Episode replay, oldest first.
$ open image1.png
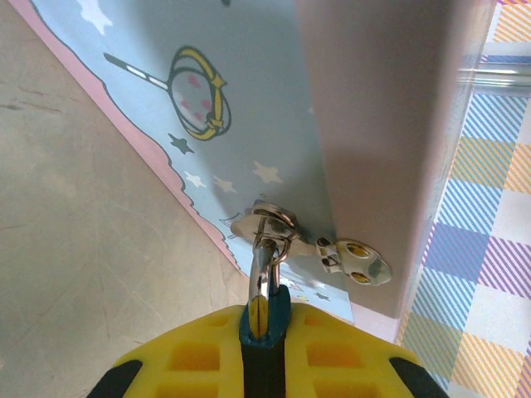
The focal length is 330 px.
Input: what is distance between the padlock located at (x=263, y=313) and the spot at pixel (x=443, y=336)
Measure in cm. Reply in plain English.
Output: A string stretched from the padlock located at (x=263, y=313) to the spot at pixel (x=443, y=336) would measure 63.6 cm.
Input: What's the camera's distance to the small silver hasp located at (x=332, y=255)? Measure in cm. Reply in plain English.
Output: The distance between the camera and the small silver hasp located at (x=332, y=255) comes out to 8.0 cm.
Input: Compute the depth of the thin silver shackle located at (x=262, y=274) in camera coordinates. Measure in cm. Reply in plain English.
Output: The z-distance from the camera to the thin silver shackle located at (x=262, y=274) is 7.7 cm.
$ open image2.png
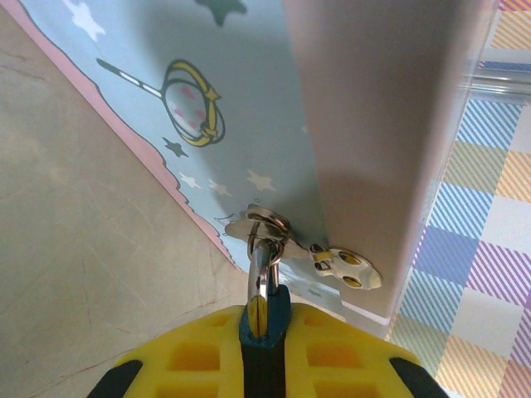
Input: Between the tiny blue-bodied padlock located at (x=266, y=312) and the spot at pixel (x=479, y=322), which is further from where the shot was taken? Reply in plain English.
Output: From the camera's viewpoint, the farther of the spot at pixel (x=479, y=322) and the tiny blue-bodied padlock located at (x=266, y=312) is the spot at pixel (x=479, y=322).
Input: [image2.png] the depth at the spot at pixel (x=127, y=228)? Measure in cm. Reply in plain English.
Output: The distance from the camera to the spot at pixel (x=127, y=228) is 9.9 cm.
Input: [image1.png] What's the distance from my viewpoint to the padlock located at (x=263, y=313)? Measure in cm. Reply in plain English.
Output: The depth of the padlock located at (x=263, y=313) is 7.4 cm.
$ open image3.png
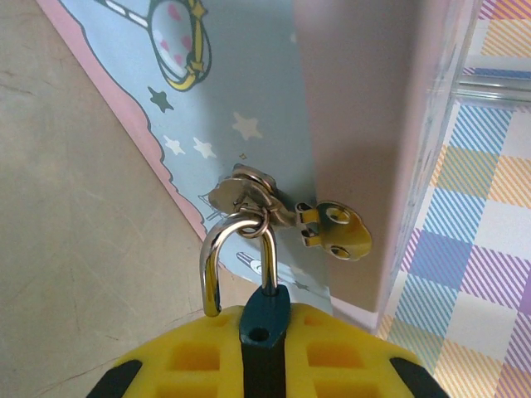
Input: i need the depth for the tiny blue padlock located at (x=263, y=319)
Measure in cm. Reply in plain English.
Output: The camera is separated from the tiny blue padlock located at (x=263, y=319) by 7.6 cm.
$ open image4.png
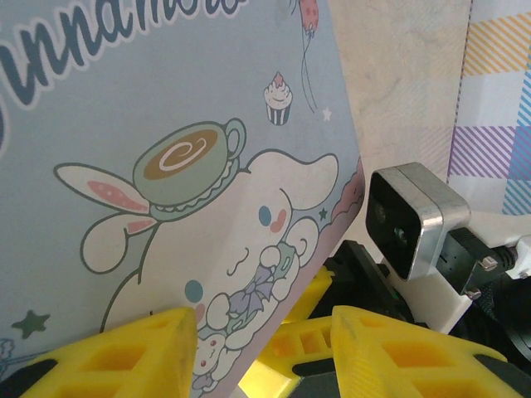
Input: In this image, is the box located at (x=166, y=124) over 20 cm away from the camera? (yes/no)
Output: No.
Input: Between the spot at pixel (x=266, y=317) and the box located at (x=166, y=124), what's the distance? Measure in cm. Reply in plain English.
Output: The vector from the spot at pixel (x=266, y=317) to the box located at (x=166, y=124) has a length of 7.7 cm.
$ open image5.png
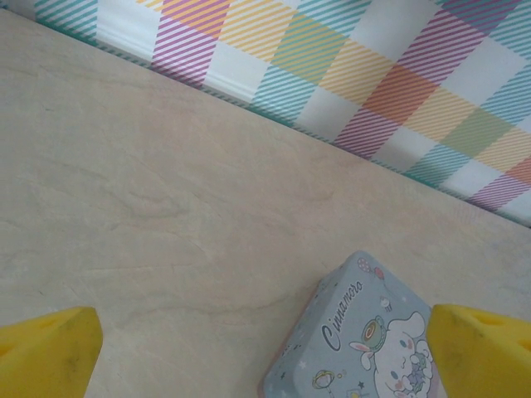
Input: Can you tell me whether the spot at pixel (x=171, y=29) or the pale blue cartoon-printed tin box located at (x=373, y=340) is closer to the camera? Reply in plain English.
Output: Weighing the spot at pixel (x=171, y=29) against the pale blue cartoon-printed tin box located at (x=373, y=340) for camera distance, the nearer is the pale blue cartoon-printed tin box located at (x=373, y=340).
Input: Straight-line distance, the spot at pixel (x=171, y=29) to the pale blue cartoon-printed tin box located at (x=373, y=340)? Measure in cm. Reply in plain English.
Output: The distance from the spot at pixel (x=171, y=29) to the pale blue cartoon-printed tin box located at (x=373, y=340) is 49.1 cm.
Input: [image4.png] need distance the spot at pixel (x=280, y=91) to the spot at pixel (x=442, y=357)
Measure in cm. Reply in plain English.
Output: As the crow flies, the spot at pixel (x=280, y=91) to the spot at pixel (x=442, y=357) is 8.4 cm.
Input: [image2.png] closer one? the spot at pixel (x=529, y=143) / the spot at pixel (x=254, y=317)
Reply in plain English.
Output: The nearer to the camera, of the spot at pixel (x=529, y=143) and the spot at pixel (x=254, y=317), is the spot at pixel (x=254, y=317).
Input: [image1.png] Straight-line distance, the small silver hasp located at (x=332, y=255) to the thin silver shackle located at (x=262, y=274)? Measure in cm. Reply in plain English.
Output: distance from the small silver hasp located at (x=332, y=255) to the thin silver shackle located at (x=262, y=274) is roughly 1.8 cm
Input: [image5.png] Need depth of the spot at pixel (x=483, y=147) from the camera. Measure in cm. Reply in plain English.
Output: The estimated depth of the spot at pixel (x=483, y=147) from the camera is 61.2 cm.
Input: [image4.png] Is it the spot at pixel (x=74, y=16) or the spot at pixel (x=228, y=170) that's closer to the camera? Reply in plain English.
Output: For the spot at pixel (x=74, y=16) versus the spot at pixel (x=228, y=170), closer to the camera is the spot at pixel (x=74, y=16).
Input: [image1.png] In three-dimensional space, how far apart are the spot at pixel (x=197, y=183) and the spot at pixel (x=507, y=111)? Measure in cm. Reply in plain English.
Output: The direct distance between the spot at pixel (x=197, y=183) and the spot at pixel (x=507, y=111) works out to 71.8 cm.
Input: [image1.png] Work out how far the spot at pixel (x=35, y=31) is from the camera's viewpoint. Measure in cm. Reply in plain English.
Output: The range from the camera to the spot at pixel (x=35, y=31) is 6.4 cm.
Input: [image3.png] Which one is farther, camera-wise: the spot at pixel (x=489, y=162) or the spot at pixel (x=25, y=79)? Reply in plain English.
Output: Comparing the spot at pixel (x=489, y=162) with the spot at pixel (x=25, y=79), the object at greater depth is the spot at pixel (x=489, y=162).
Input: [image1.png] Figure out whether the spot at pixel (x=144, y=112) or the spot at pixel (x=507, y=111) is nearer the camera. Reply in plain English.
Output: The nearer to the camera, of the spot at pixel (x=507, y=111) and the spot at pixel (x=144, y=112), is the spot at pixel (x=144, y=112).
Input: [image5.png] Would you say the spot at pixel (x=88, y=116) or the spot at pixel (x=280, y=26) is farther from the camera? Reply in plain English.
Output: Of the spot at pixel (x=88, y=116) and the spot at pixel (x=280, y=26), the one farther from the camera is the spot at pixel (x=280, y=26).
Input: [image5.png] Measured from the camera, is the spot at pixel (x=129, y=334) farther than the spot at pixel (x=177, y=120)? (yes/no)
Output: No.
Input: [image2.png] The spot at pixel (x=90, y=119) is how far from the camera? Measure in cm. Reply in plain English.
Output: The spot at pixel (x=90, y=119) is at a depth of 7.9 cm.
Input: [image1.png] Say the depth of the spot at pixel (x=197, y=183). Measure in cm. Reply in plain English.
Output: The camera is separated from the spot at pixel (x=197, y=183) by 9.1 cm.
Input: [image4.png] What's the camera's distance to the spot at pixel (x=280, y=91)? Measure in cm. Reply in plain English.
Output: Looking through the camera, the spot at pixel (x=280, y=91) is about 10.6 cm away.
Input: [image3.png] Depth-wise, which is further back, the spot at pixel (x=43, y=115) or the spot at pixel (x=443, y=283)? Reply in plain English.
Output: Out of the spot at pixel (x=43, y=115) and the spot at pixel (x=443, y=283), the one further from the camera is the spot at pixel (x=443, y=283).
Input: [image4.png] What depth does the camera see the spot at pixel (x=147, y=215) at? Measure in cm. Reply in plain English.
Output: The distance between the camera and the spot at pixel (x=147, y=215) comes out to 8.0 cm.
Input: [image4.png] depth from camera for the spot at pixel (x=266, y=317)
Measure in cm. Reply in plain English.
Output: The spot at pixel (x=266, y=317) lies at roughly 11.9 cm from the camera.
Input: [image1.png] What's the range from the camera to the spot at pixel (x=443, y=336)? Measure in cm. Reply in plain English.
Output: The spot at pixel (x=443, y=336) appears at a camera distance of 57.6 cm.
